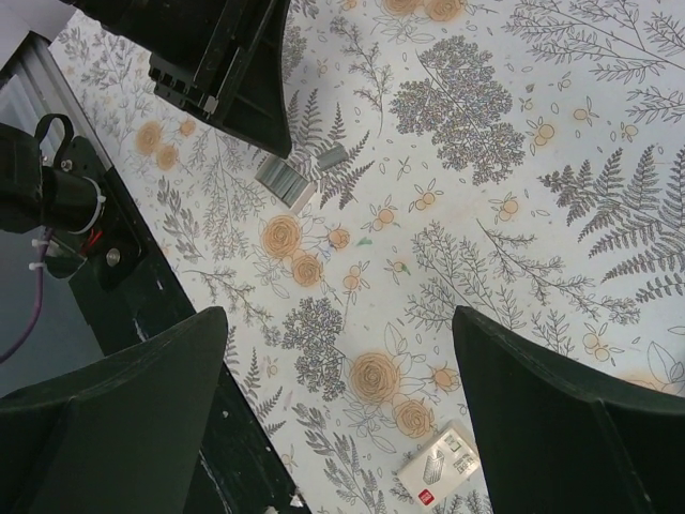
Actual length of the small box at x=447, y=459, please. 55 millimetres
